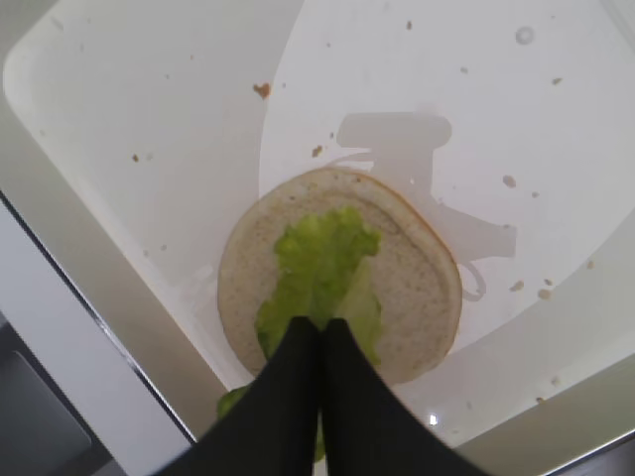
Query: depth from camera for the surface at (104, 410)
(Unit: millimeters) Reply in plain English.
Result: Roughly 222 mm.
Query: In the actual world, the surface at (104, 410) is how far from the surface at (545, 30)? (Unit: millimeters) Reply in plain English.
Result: About 235 mm.
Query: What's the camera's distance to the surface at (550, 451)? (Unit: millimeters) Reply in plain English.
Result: Roughly 173 mm from the viewpoint.
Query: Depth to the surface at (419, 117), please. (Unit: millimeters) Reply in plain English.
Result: Close to 173 mm.
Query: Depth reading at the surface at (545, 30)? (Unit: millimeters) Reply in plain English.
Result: Estimated at 162 mm.
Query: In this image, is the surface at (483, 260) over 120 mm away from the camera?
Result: yes
